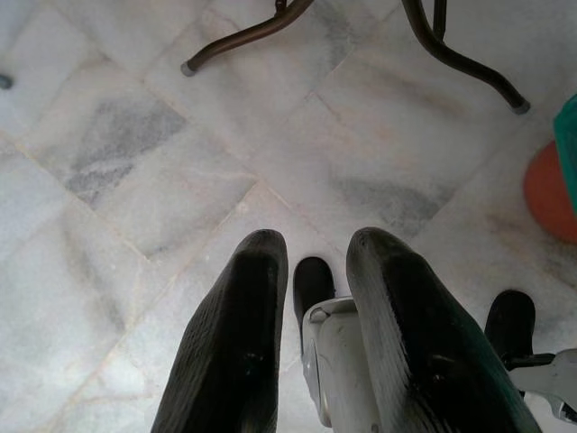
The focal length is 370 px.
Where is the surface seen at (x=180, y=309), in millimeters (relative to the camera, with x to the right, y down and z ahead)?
(-197, 163, 643)

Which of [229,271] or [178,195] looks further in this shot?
[178,195]

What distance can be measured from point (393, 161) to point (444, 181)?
0.10 m

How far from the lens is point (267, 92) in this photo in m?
0.68

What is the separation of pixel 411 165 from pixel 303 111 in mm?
218

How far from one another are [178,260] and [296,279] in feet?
0.69

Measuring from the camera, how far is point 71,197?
678 millimetres

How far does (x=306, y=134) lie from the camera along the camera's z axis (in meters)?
0.67

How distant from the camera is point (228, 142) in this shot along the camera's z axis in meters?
0.67

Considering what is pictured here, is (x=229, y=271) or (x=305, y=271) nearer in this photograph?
(x=229, y=271)

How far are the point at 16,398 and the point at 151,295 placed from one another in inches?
11.69

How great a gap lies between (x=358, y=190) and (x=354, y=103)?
0.532 feet

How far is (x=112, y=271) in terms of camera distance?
65.8 centimetres

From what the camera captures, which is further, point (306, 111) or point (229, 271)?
point (306, 111)

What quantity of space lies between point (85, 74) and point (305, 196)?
1.603ft

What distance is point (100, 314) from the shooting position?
2.133 ft

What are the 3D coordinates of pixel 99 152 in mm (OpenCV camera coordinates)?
(-363, -122, 684)

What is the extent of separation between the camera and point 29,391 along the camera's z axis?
644 mm

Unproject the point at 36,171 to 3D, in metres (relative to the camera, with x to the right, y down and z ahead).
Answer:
(-0.484, -0.085, 0.687)

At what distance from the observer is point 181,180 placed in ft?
2.19

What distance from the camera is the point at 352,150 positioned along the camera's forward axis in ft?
2.17
